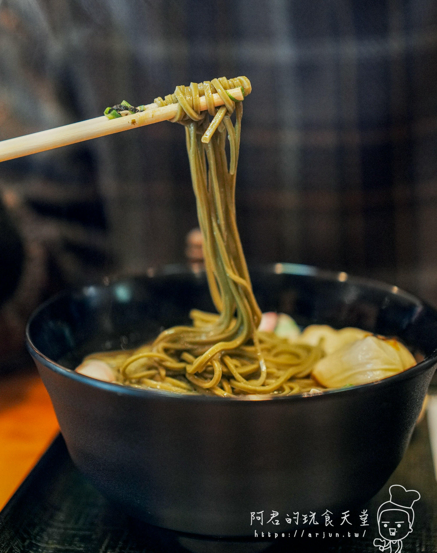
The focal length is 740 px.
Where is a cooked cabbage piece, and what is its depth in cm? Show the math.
Pixel: (362, 362)
Edges: (311, 373), (409, 352)
Apparent size = sqrt((409 - 311)^2 + (373 - 352)^2) = 100 px
Physical size ≈ 4.8 cm
Distance = focal length * physical size / apparent size = 740 * 4.8 / 100 = 35.5 cm
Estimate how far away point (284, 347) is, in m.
0.39
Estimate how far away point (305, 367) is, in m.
0.38
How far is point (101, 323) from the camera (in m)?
0.41
